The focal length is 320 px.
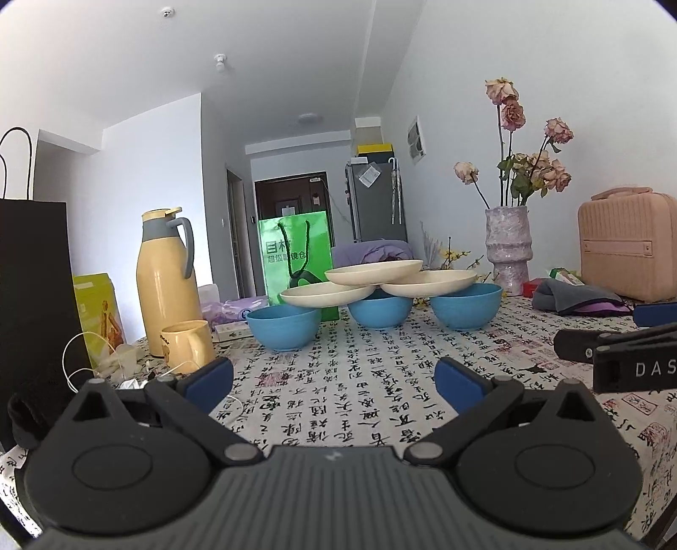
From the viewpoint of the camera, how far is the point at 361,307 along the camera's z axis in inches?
23.94

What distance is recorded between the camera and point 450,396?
0.119 metres

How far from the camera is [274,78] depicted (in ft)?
8.686

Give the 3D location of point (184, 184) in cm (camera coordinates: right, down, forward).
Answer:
(-144.8, -94.2, 270.8)

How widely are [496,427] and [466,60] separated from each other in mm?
1812

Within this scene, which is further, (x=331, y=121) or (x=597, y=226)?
(x=331, y=121)

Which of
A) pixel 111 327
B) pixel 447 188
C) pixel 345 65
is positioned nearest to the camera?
pixel 111 327

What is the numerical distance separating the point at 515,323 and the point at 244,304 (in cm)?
64.2

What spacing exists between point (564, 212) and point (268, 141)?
14.600 ft

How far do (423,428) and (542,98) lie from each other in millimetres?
1177

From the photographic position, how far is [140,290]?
22.63 inches

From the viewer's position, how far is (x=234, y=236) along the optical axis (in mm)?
3948

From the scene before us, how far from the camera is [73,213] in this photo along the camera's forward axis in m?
2.686

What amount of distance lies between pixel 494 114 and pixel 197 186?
2564 mm

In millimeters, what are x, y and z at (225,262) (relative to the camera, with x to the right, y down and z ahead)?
(-1190, -216, 3296)

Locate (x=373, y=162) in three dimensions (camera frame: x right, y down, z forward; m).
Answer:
(0.416, -1.280, 3.202)

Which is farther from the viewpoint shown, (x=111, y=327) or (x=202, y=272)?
(x=202, y=272)

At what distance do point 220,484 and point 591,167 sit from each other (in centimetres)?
109.9

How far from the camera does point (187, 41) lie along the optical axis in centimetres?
172.9

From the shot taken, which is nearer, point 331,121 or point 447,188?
point 447,188

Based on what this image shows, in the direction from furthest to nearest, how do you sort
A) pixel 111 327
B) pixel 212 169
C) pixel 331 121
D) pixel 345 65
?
pixel 331 121 > pixel 212 169 > pixel 345 65 > pixel 111 327

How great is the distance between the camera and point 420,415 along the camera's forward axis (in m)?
0.294

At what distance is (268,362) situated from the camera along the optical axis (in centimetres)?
50.8
